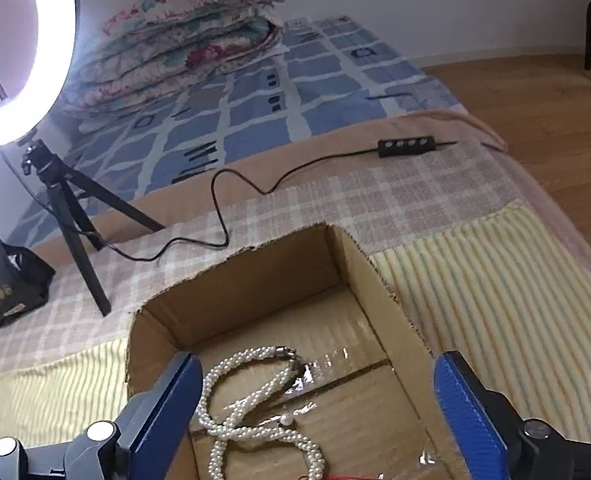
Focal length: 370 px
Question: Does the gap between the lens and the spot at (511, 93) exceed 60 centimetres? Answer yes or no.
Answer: yes

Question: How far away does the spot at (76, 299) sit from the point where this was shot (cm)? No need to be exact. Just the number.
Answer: 40

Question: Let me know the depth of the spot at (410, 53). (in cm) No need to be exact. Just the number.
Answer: 139

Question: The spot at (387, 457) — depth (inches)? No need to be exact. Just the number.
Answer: 7

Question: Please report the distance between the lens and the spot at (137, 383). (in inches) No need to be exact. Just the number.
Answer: 8

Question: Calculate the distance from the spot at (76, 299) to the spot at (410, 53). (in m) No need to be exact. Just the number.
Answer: 1.53

